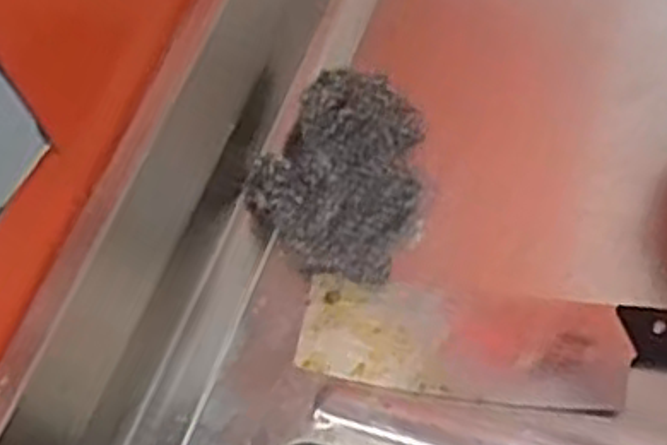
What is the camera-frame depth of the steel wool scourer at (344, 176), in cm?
64.9
